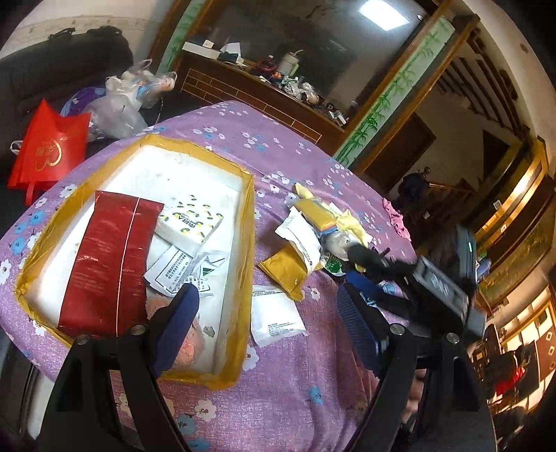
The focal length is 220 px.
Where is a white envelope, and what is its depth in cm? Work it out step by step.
Location: (301, 236)
Edge pixels: (285, 218), (319, 262)
Size in the image = √((319 - 285)² + (262 - 218)²) = 56 px
Real size ≈ 7.3 cm
Depth = focal length × real size / size in the image = 220 × 7.3 / 56 = 28.7 cm
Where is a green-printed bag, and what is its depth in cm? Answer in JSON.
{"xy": [334, 264], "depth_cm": 31.5}
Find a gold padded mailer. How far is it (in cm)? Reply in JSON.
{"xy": [285, 275], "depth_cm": 25.0}
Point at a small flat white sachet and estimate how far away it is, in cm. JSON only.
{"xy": [276, 318], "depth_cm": 22.3}
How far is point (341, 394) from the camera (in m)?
0.184
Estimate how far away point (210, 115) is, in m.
0.484
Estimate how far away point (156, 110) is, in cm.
86.2
